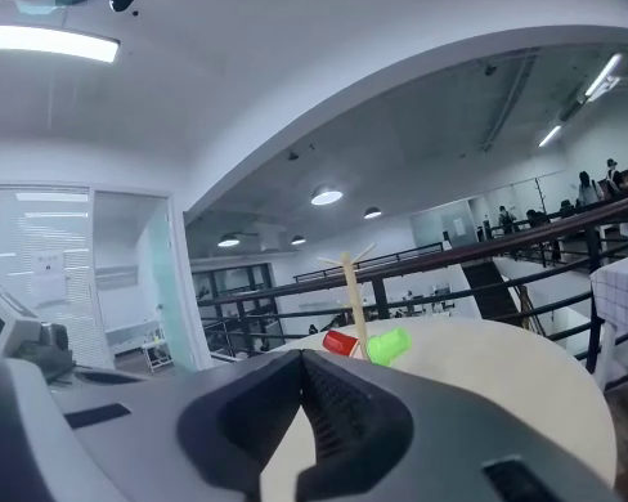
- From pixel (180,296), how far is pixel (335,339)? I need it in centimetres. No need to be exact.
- 218 cm.
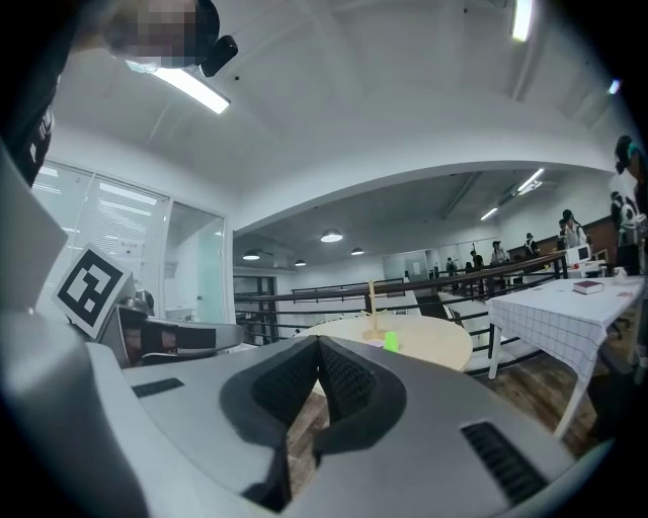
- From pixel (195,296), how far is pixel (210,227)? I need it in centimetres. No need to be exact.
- 132 cm.
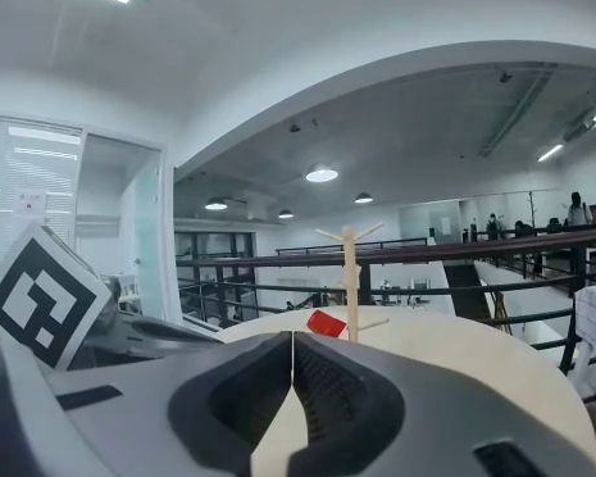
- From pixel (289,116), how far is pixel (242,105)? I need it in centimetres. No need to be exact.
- 48 cm.
